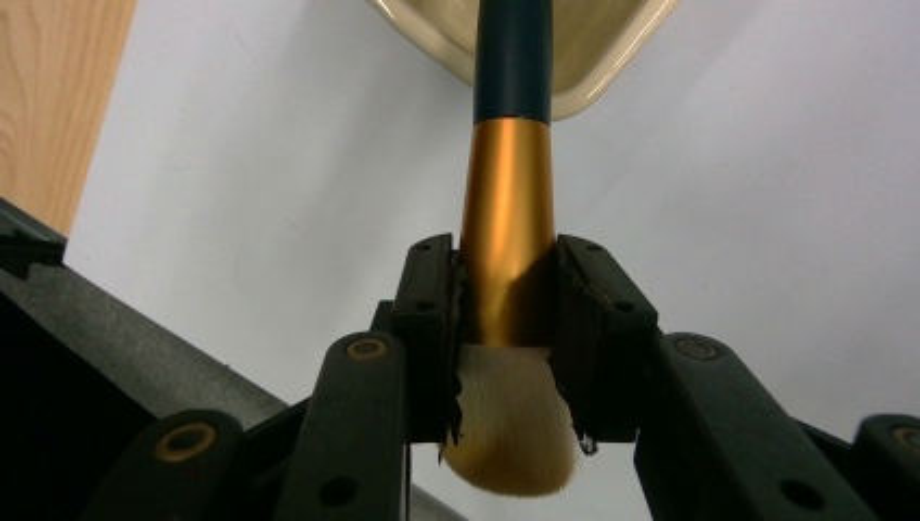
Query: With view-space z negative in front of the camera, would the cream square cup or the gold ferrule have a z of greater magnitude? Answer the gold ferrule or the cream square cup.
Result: the cream square cup
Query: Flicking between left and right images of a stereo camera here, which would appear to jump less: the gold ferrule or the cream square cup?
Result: the cream square cup
